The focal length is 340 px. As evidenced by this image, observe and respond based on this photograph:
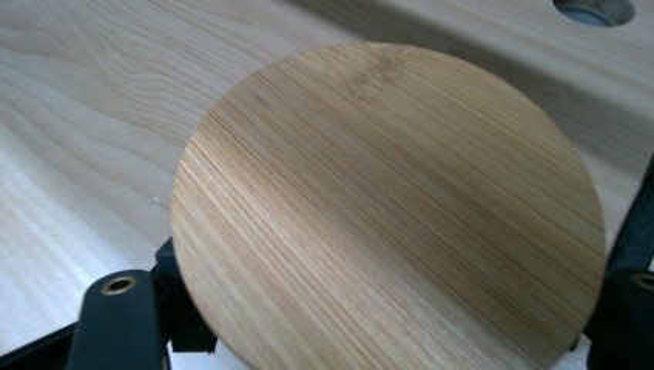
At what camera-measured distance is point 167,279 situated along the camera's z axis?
7.9 cm

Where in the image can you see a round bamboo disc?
[386,208]
